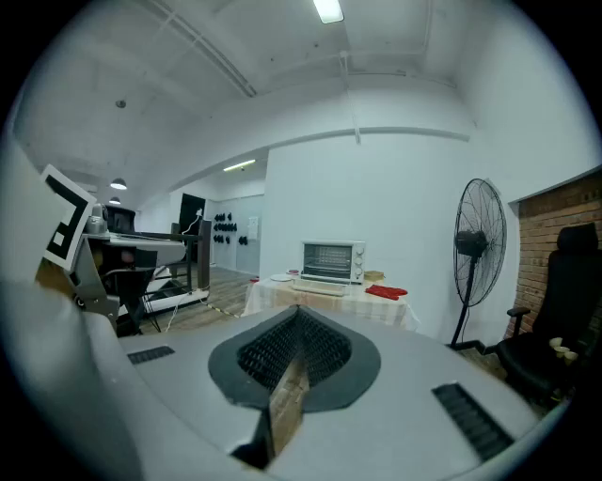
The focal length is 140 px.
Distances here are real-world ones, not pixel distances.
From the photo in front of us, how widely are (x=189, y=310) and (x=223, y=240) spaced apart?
3196 mm

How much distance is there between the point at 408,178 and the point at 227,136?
249.1 cm

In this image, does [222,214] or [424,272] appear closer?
[424,272]

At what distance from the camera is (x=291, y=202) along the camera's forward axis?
140.3 centimetres

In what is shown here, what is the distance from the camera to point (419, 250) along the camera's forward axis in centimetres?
96.4

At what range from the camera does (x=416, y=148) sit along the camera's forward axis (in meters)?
0.97

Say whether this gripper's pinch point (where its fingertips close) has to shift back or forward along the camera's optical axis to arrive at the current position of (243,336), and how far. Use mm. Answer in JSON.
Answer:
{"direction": "back", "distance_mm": 40}

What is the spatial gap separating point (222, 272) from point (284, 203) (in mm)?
3349

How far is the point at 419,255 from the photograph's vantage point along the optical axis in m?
0.96

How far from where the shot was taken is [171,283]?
2198 millimetres

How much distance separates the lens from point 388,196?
1.07 meters

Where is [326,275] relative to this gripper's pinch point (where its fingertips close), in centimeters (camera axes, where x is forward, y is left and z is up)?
(80.0, -17.8, -19.6)

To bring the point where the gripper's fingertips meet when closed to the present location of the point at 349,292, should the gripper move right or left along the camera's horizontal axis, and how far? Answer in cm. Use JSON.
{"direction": "right", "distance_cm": 26.4}

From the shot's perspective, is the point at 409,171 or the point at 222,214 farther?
the point at 222,214

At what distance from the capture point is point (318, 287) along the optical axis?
2.257ft

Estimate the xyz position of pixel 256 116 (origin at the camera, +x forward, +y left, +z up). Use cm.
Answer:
(161.9, 63.5, 173.5)

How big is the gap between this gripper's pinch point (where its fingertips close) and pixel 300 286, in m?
0.64

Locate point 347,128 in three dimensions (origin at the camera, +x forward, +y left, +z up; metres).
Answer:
(1.167, -0.465, 1.092)

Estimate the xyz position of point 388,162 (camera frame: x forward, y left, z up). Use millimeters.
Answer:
(1072, -785, 685)

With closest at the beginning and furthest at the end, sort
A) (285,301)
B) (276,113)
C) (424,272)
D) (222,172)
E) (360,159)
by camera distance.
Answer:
1. (285,301)
2. (424,272)
3. (360,159)
4. (276,113)
5. (222,172)

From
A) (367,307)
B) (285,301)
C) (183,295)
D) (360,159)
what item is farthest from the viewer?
(183,295)

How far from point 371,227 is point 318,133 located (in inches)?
42.89

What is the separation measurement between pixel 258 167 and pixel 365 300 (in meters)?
3.90

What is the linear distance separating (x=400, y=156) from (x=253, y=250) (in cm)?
376.8

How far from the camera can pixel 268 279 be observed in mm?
894

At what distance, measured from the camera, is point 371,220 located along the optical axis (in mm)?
1122

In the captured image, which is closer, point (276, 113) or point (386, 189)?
point (386, 189)
